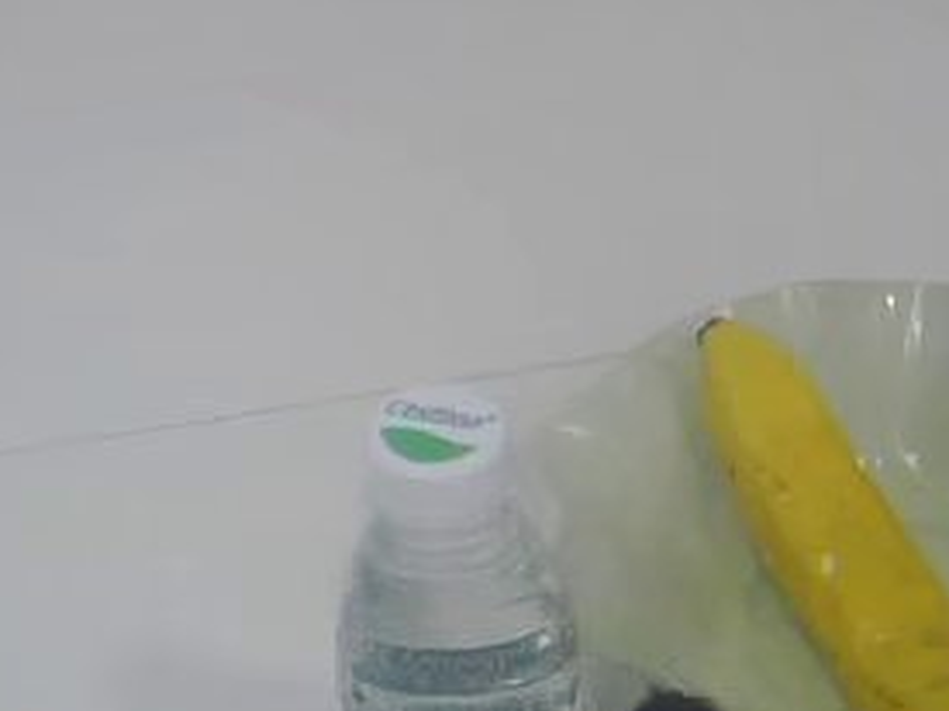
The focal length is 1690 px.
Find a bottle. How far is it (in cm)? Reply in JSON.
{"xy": [464, 692], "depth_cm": 38.5}
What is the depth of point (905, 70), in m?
0.732
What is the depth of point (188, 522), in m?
0.595
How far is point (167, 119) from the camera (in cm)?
80.0
